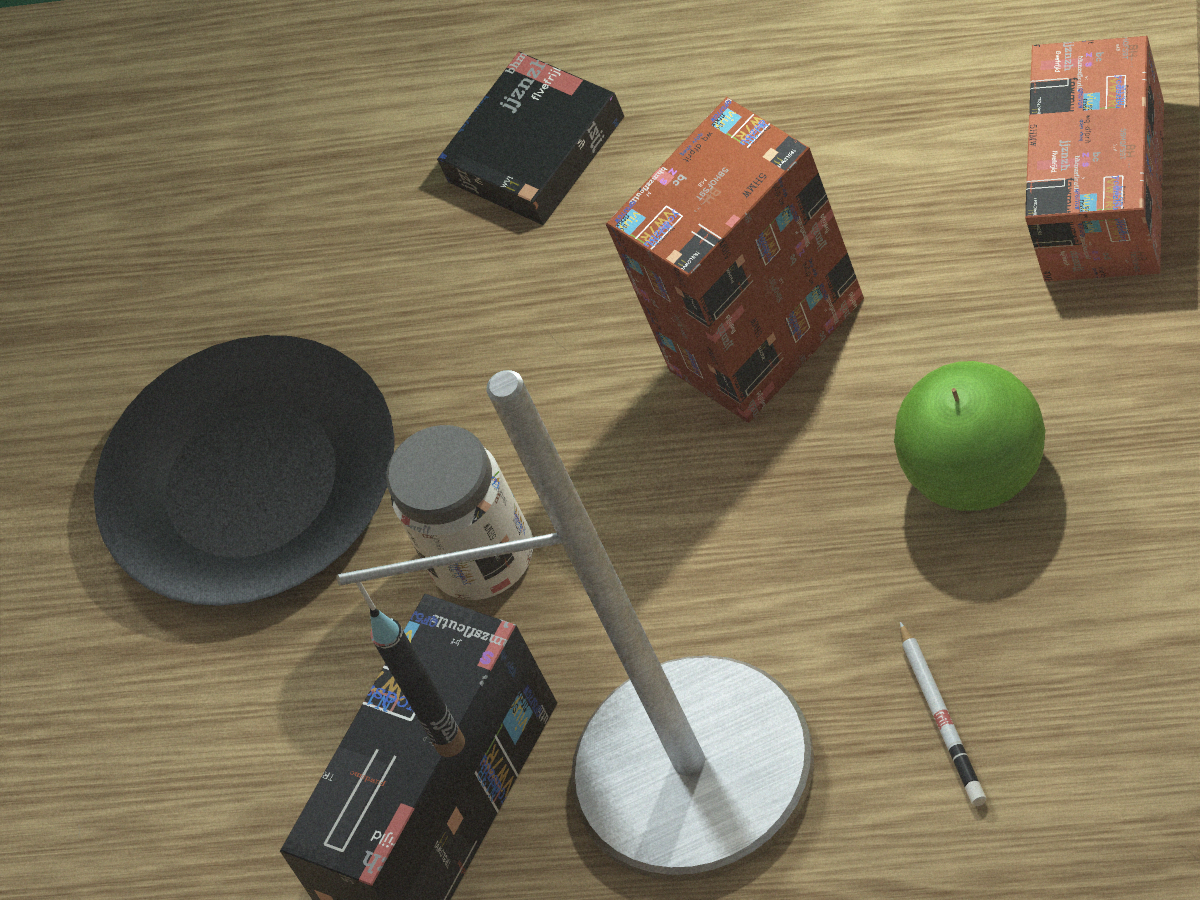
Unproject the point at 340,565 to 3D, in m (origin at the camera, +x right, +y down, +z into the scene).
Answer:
(-0.151, 0.067, 2.737)

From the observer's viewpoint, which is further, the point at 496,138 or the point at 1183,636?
the point at 496,138

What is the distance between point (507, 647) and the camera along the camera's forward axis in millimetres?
2576

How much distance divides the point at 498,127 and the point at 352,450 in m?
0.226

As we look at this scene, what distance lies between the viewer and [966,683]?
8.513 ft

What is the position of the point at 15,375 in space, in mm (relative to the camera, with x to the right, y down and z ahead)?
(-356, -45, 2868)

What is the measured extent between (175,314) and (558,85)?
0.889ft

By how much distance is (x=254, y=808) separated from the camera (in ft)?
8.745

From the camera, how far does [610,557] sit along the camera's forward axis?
8.841 feet

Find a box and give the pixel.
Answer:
(1095, 159)

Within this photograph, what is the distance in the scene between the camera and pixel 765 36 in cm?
286.3

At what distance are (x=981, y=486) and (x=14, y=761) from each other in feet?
1.916

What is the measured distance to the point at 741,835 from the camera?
8.411 feet

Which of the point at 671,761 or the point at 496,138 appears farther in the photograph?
the point at 496,138

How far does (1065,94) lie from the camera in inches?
106.37

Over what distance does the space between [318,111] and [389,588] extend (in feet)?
1.162

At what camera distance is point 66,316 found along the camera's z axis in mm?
2883
